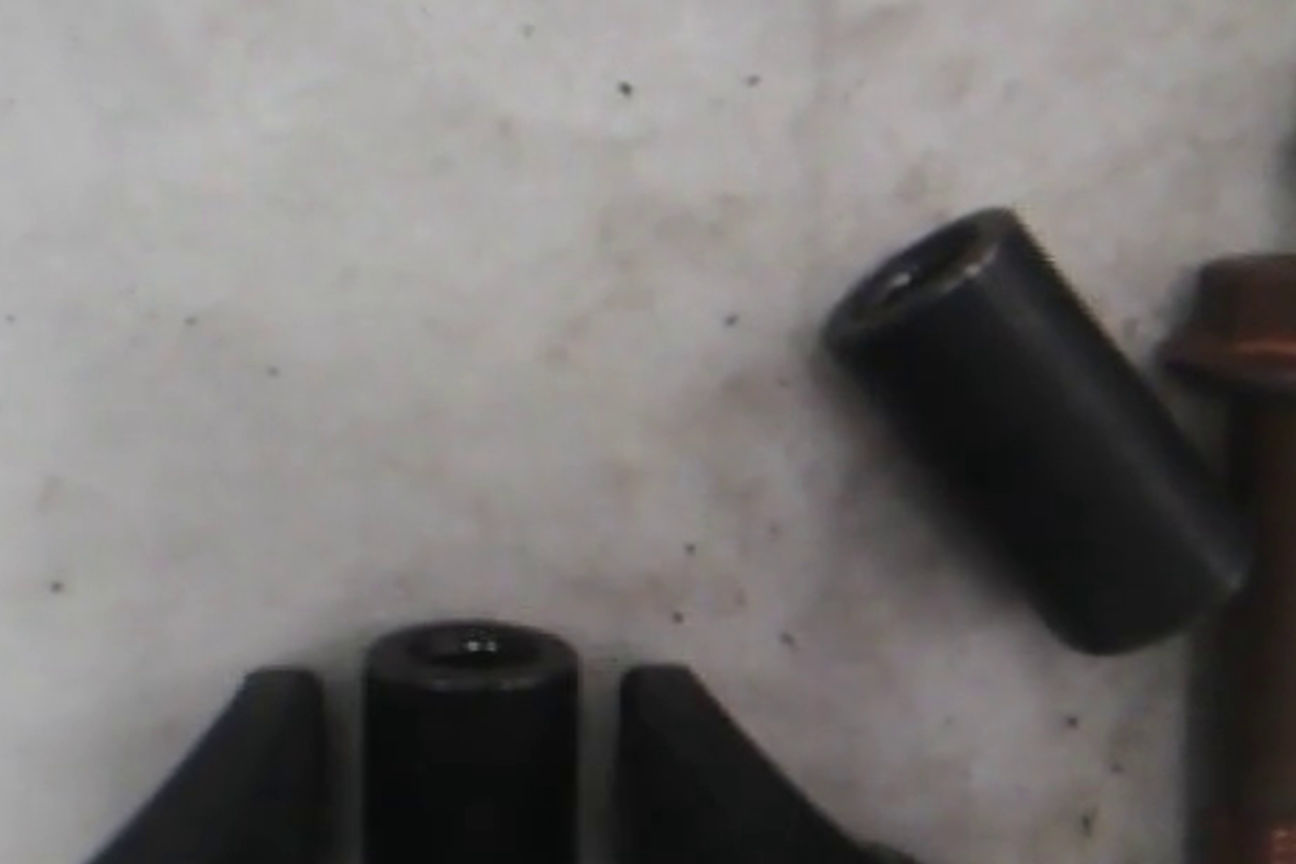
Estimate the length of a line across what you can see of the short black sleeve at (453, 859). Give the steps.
Actual span ≈ 1.7 cm
Endpoints: (363, 859), (576, 859)
Span in the image = 576 − 363 = 213 px
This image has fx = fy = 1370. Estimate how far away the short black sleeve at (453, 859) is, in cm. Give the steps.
Distance = focal length × actual span ÷ span in the image = 1370 × 1.7 ÷ 213 = 10.9 cm
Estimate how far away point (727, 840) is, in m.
0.087
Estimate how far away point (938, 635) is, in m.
0.122
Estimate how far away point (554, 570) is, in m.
0.121
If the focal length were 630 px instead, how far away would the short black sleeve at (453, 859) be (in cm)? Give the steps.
Distance = focal length × actual span ÷ span in the image = 630 × 1.7 ÷ 213 = 5.0 cm
